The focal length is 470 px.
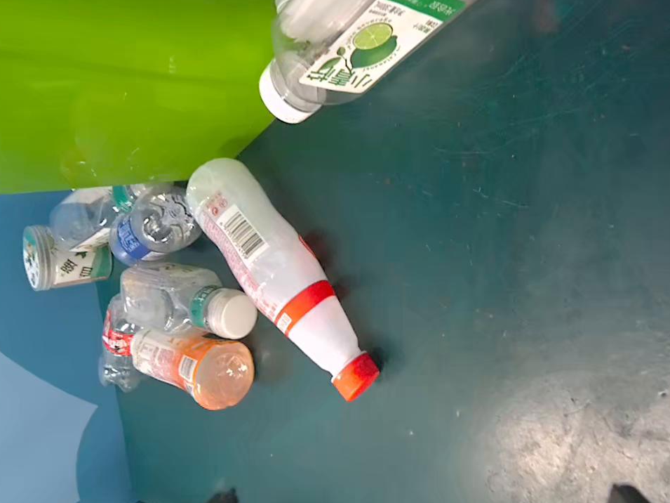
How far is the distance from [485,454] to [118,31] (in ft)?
0.998

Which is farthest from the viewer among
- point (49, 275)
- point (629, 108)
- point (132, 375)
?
point (49, 275)

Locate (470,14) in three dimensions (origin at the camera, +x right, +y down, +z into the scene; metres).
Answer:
(0.077, -0.124, 0.254)

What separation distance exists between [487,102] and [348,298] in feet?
0.562

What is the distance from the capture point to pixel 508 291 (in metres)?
0.255

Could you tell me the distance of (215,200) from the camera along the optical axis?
380 mm

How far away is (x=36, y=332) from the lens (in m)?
0.803

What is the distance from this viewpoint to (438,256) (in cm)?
29.1

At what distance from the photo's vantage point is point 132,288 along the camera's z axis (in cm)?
52.2

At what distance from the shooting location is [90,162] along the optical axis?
0.393 m

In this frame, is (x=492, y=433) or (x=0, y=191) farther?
(x=0, y=191)

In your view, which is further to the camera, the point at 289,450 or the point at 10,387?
the point at 10,387

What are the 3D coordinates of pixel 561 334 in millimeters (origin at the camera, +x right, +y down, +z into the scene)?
(120, 41, 233)

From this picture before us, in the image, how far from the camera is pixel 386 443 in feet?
1.137

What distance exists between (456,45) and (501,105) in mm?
46

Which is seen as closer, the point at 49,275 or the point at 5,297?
the point at 49,275

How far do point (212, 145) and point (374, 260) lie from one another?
0.183m

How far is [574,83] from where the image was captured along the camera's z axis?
0.704 ft

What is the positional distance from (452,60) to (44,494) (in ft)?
2.728

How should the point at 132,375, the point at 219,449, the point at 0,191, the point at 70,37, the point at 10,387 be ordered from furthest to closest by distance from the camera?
1. the point at 10,387
2. the point at 132,375
3. the point at 219,449
4. the point at 0,191
5. the point at 70,37

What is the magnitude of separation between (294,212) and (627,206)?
10.26 inches

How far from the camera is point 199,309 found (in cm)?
45.7

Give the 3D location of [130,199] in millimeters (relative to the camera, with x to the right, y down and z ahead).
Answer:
(-216, -54, 560)
